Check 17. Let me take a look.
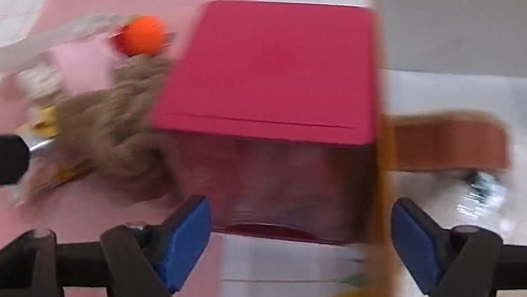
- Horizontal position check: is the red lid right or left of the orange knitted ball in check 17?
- Right
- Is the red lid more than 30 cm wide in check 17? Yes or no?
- No
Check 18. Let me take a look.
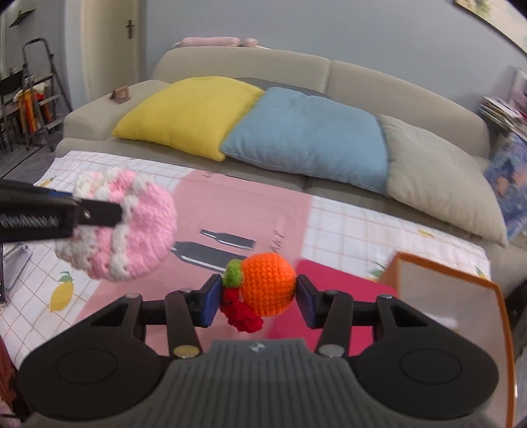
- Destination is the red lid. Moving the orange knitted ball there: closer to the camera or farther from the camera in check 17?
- Closer
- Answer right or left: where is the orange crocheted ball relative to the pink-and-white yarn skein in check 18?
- Right
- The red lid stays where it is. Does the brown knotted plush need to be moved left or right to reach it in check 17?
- Right
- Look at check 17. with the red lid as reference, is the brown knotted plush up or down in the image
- Down
